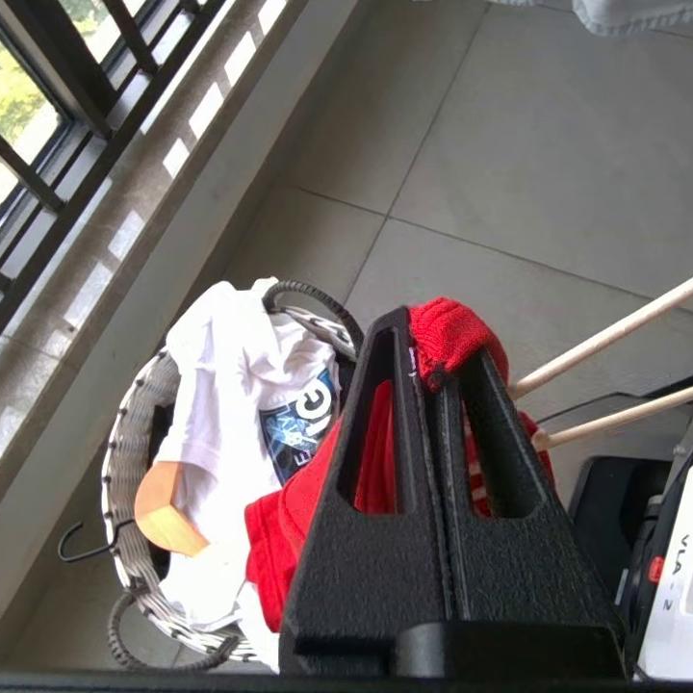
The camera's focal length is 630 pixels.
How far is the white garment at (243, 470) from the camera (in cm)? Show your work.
Physical span ≈ 38.1 cm
Edge pixels: (230, 622), (260, 280)
Span in the image = sqrt((260 - 230)^2 + (622 - 280)^2) = 343 px
Depth = focal length * physical span / span in the image = 630 * 38.1 / 343 = 70.0 cm
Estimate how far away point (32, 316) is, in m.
0.876
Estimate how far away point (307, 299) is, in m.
1.001
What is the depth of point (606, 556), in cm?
70.6
